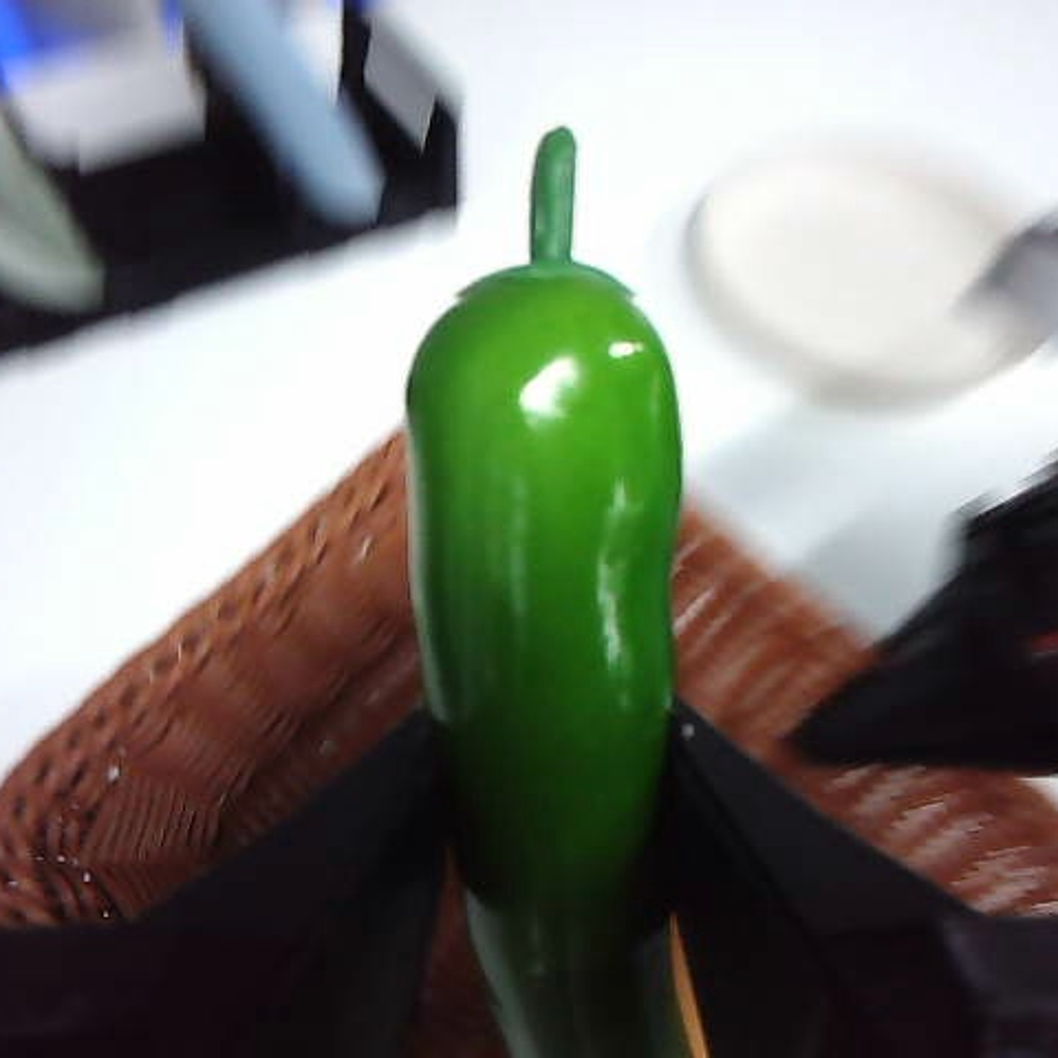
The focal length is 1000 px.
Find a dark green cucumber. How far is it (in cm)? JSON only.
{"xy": [543, 574], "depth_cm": 9.4}
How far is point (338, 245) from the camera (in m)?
0.56
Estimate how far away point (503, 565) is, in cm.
9.4
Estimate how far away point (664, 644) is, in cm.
10.5
